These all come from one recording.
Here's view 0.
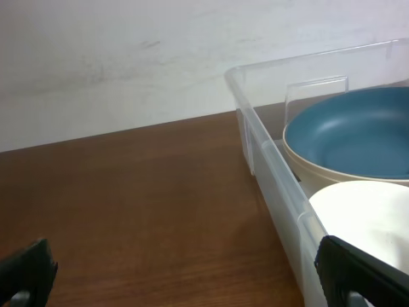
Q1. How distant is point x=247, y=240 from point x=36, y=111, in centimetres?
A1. approximately 53.1 cm

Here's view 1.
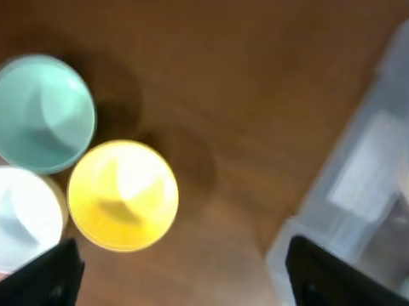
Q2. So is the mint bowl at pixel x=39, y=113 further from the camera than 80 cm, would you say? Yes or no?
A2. no

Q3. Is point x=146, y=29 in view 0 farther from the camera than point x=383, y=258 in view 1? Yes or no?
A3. yes

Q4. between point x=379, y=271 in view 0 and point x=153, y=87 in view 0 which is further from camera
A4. point x=153, y=87 in view 0

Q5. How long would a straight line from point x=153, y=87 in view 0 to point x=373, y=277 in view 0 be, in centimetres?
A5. approximately 56.3 cm

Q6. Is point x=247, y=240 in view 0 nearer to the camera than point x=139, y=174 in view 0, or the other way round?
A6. point x=247, y=240 in view 0

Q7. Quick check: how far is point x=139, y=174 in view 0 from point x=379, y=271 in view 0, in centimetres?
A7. approximately 41.7 cm

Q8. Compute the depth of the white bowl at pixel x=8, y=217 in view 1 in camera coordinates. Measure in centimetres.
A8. approximately 33.4 cm

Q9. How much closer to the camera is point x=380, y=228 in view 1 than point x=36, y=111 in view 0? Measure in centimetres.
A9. 22.2 cm

